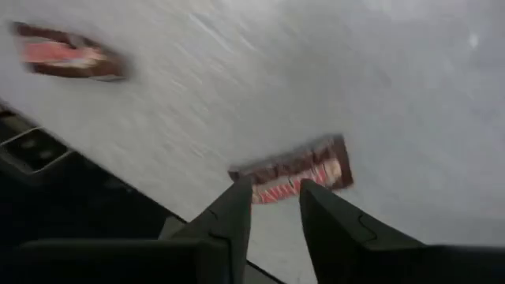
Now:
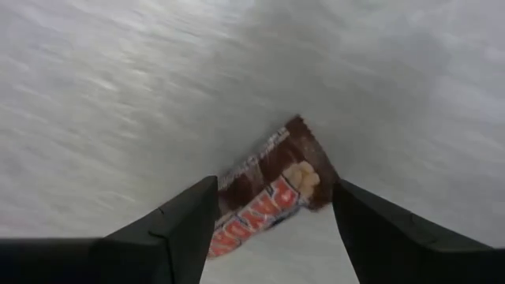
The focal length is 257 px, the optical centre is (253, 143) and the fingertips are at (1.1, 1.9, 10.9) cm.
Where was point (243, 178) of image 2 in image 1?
[302, 160]
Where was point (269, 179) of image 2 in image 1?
[316, 164]
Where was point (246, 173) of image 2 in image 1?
[303, 159]
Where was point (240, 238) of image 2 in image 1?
[284, 194]
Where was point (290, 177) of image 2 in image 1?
[326, 167]
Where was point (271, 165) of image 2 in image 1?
[318, 158]
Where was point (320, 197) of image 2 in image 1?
[346, 180]
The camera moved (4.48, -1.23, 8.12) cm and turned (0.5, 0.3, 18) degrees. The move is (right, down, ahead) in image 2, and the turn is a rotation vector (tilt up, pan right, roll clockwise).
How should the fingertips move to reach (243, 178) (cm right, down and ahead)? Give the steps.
Match in image 1: (302, 160)
Lens distortion: small
Without the rotation = (302, 160) rotated by (-0.5, -0.3, -18) degrees = (304, 146)
Shift in x = 304 − 243 = 61 px
Pixels from centre = 304 − 253 = 51 px
Depth = (focal length × move right − pixels from centre × move ahead) / shift = (257 × 4.48 − 51 × 8.12) / 61 = (1151.36 − 414.12) / 61 = 737.24 / 61 = 12.1 cm
Right of the camera = (x − centre x) × depth / focal length = (243 − 253) × 12.1 / 257 = -0.5 cm
Down from the camera = (y − centre y) × depth / focal length = (178 − 143) × 12.1 / 257 = 1.6 cm
Offset = (right, down, depth) − fingertips = (-0.5, 1.6, 12.1) − (1.1, 1.9, 10.9) = (-1.6, -0.3, 1.2) cm
Between the fingers? maybe
